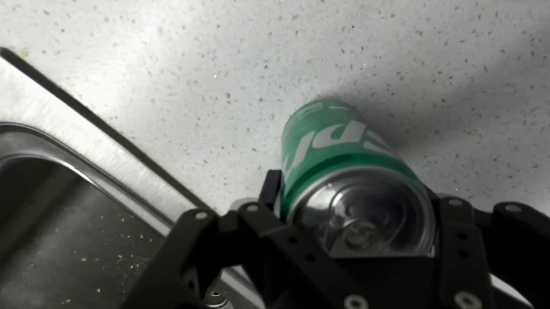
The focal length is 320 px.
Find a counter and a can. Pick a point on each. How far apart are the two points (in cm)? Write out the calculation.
Counter: at (206, 86), depth ≈ 20.7 cm
Can: at (359, 175), depth ≈ 12.1 cm
Difference in the image plane ≈ 9.4 cm
Depth difference = 20.7 - 12.1 = 8.6 cm
Distance = sqrt(difference in the image plane^2 + depth difference^2) = sqrt(9.4^2 + 8.6^2) = 12.7 cm
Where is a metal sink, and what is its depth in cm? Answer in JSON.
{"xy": [47, 111], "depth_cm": 21.4}
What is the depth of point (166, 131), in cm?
22.0
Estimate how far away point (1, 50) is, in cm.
20.1
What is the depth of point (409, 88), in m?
0.21
